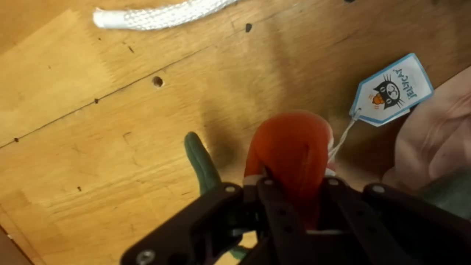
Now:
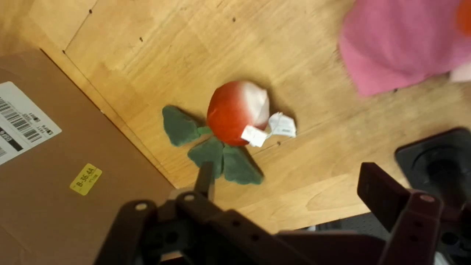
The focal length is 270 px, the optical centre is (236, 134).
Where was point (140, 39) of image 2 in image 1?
[78, 188]
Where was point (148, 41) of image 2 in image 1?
[87, 193]
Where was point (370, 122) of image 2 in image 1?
out of view
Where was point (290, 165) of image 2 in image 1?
out of view
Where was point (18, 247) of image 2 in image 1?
out of view
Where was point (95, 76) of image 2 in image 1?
[8, 200]
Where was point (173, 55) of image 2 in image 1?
[117, 216]
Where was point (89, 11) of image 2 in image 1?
[15, 139]
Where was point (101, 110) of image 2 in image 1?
[8, 235]
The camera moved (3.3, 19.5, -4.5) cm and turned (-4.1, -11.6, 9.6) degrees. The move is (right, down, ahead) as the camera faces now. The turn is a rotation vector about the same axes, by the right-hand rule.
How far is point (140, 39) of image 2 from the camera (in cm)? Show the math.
Same point in image 1: (78, 188)
Lens distortion: small
Corrected for the turn = (78, 188) rotated by (4.1, 11.6, -9.6) degrees = (154, 183)
Parallax in y = 183 - 39 = 144 px
Pixels from centre = 183 - 134 = 49 px
Depth = (focal length * move down - pixels from centre * move ahead) / parallax = (270 * 19.5 - 49 * (-4.5)) / 144 = (5265 - (-220.5)) / 144 = 5485.5 / 144 = 38.1 cm
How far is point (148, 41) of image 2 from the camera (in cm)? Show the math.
Same point in image 1: (87, 193)
Lens distortion: small
Corrected for the turn = (87, 193) rotated by (4.1, 11.6, -9.6) degrees = (162, 187)
Parallax in y = 187 - 41 = 146 px
Pixels from centre = 187 - 134 = 53 px
Depth = (focal length * move down - pixels from centre * move ahead) / parallax = (270 * 19.5 - 53 * (-4.5)) / 146 = (5265 - (-238.5)) / 146 = 5503.5 / 146 = 37.7 cm
